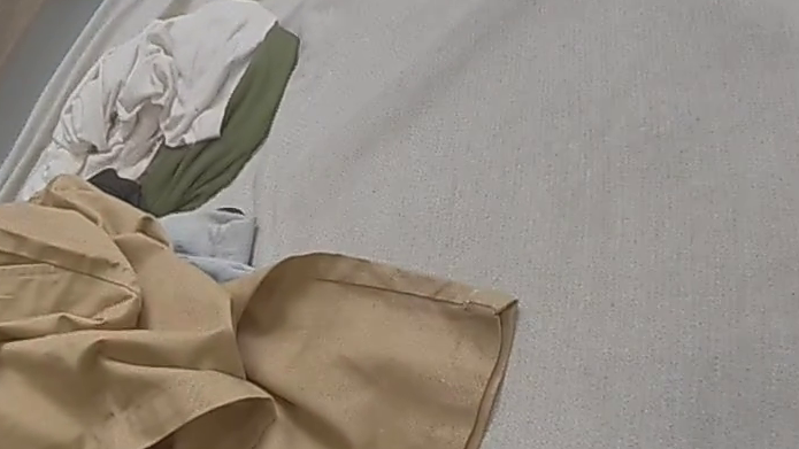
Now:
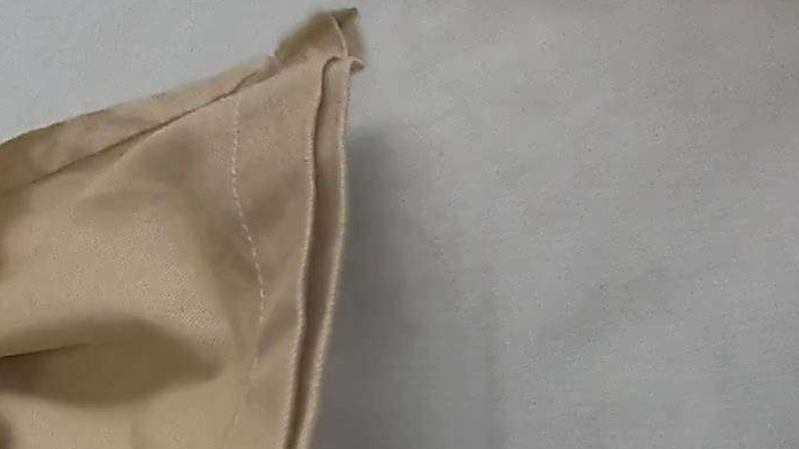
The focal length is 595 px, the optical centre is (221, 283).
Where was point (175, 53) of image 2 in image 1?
[748, 186]
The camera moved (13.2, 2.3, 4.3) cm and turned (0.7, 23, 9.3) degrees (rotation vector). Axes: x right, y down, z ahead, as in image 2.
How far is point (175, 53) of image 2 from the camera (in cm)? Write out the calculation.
Same point in image 1: (748, 186)
Lens distortion: too large to triangulate
Depth by eye ~ 21.6 cm
